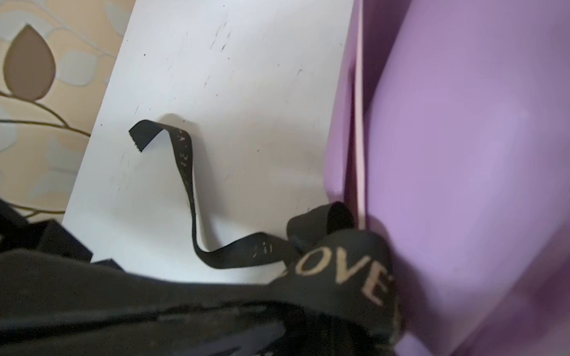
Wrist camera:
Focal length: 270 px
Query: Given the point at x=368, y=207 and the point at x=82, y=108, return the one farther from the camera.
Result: the point at x=82, y=108
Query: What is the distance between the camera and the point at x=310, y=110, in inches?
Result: 8.5 in
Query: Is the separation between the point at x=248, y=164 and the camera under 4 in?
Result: no
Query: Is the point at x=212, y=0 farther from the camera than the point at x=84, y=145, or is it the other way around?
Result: the point at x=84, y=145
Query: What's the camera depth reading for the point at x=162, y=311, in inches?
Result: 3.4 in
